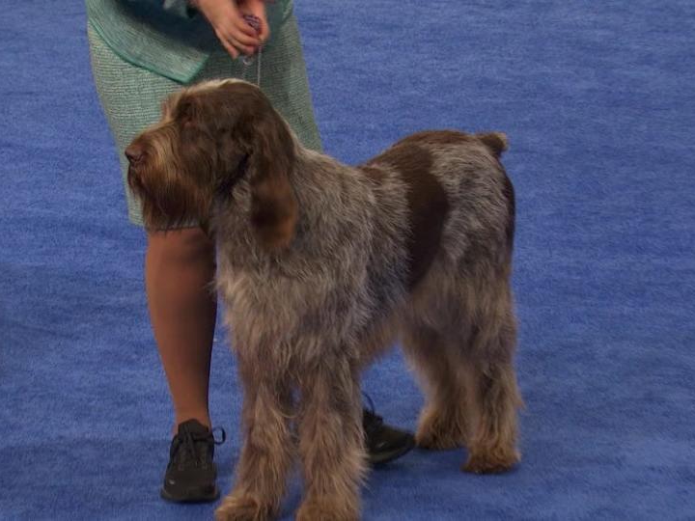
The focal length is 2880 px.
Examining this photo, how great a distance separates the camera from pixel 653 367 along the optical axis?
751cm

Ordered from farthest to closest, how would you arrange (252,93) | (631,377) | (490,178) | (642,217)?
(642,217)
(631,377)
(490,178)
(252,93)

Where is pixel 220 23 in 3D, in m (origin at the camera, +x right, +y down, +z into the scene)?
(-0.24, -0.44, 5.40)

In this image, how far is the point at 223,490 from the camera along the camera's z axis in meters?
6.10

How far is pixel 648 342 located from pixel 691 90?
494 cm

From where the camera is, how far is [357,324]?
555 centimetres

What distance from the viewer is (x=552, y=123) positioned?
1182 centimetres

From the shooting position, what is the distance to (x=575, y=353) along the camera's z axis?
305 inches

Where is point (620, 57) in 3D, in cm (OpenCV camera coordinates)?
(128, -95, 1349)

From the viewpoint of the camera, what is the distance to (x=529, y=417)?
694 cm

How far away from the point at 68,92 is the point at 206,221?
7473mm

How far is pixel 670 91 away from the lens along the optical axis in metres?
12.6

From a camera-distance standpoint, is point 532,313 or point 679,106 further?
point 679,106

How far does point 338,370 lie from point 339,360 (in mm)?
19

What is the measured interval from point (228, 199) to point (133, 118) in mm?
645

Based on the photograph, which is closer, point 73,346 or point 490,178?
point 490,178

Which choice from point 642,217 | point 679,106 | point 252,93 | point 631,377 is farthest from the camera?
point 679,106

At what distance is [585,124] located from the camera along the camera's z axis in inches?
464

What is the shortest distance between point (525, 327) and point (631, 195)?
2296mm

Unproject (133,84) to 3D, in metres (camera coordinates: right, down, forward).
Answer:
(-0.43, -0.36, 5.82)

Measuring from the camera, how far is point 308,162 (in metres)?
5.41

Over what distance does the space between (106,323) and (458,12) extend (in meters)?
7.23

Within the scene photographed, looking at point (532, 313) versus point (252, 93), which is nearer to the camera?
point (252, 93)
